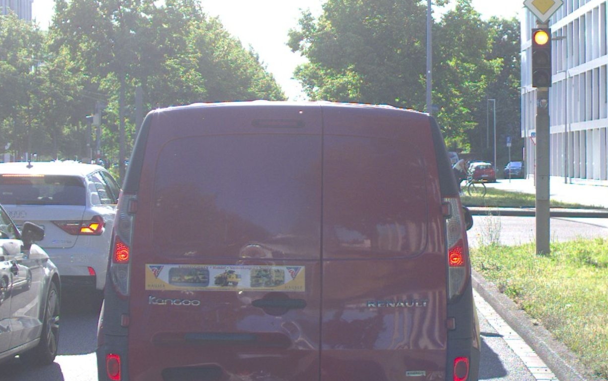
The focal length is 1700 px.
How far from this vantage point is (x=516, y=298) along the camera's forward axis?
1736cm

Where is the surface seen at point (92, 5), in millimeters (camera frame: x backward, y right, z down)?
(-67777, -8360, -7284)

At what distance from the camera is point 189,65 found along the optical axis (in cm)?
6883

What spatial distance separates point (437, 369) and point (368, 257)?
586 millimetres

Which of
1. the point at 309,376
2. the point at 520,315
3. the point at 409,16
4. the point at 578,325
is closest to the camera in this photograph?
the point at 309,376

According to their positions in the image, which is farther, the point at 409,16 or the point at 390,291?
the point at 409,16

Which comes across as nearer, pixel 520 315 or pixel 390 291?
pixel 390 291

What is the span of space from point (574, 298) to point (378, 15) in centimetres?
5018

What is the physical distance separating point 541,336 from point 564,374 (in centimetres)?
187

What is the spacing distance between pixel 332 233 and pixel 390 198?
0.99 ft

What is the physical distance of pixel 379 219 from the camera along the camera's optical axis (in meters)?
7.49

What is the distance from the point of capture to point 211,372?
759 cm

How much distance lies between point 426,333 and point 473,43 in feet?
195

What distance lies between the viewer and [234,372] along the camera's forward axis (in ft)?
24.9

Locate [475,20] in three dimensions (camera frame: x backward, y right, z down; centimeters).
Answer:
(-6596, 664, -655)

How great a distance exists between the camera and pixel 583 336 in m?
13.2

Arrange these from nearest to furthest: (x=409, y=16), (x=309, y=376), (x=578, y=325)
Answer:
(x=309, y=376) → (x=578, y=325) → (x=409, y=16)

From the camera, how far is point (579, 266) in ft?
67.9

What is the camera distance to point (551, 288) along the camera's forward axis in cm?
1759

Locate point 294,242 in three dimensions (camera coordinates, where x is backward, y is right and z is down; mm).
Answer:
(-7466, -41, 226)

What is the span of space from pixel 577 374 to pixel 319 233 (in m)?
4.71

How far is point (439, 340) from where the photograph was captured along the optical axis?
7528 millimetres

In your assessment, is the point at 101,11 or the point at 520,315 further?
the point at 101,11
